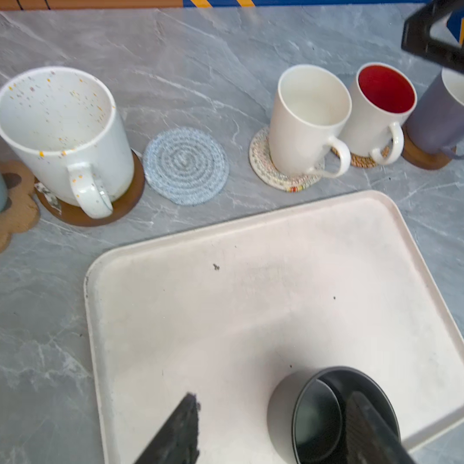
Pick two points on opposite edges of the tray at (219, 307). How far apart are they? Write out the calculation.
Real size ≈ 38.7 cm
Edges: (97, 403), (453, 322)
Size in pixels = √((453 − 97)² + (403 − 322)²) = 365 px
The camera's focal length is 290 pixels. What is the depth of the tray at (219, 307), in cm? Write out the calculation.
Distance from the camera = focal length × real size / size in pixels = 290 × 38.7 / 365 = 30.7 cm
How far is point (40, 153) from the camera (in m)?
0.226
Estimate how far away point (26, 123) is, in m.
0.264
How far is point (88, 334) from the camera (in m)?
0.268
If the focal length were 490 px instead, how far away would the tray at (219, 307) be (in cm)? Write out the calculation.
Distance from the camera = focal length × real size / size in pixels = 490 × 38.7 / 365 = 52.0 cm
